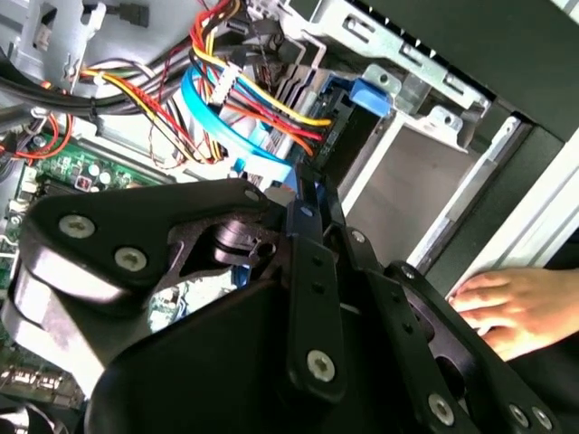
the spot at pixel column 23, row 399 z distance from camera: 306 mm
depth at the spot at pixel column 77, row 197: 78 mm
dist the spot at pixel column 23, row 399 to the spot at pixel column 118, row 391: 350 mm
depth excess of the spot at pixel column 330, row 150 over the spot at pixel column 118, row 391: 99 mm
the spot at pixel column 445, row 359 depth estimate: 100 mm
